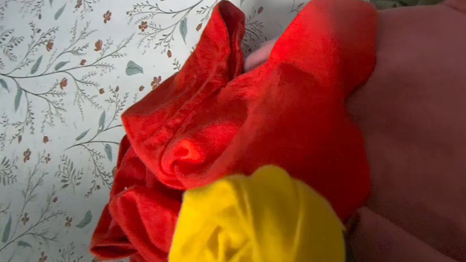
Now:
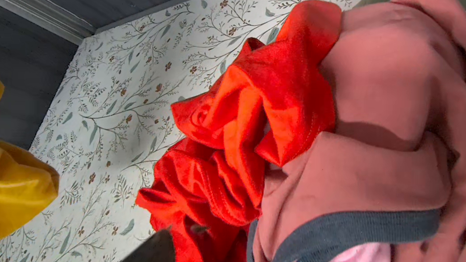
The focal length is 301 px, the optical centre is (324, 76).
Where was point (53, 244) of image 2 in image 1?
out of view
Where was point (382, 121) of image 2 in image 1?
[444, 202]
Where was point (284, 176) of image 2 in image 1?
hidden
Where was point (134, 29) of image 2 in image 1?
out of view
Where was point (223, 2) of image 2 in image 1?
out of view
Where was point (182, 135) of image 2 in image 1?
hidden
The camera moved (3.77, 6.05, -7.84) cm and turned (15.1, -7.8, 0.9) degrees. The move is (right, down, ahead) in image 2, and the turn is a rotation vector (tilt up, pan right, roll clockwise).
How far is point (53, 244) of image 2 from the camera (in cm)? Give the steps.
In image 1: out of view, so can't triangulate
Estimated depth: about 47.9 cm
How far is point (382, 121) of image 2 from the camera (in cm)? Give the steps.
In image 1: (444, 202)
Lens distortion: small, but non-square pixels can throw off triangulation
Estimated depth: about 19.0 cm
